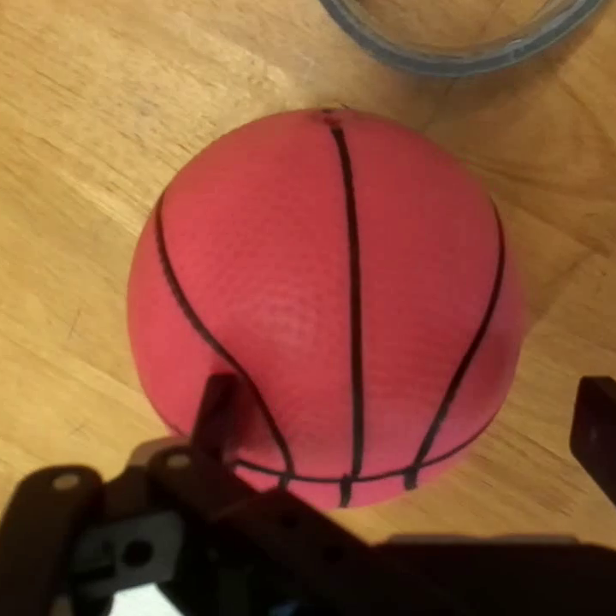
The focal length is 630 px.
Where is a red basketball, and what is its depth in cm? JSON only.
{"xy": [324, 281], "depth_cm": 14.4}
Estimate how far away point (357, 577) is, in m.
0.079
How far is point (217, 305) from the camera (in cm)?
14.9
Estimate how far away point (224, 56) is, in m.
0.233
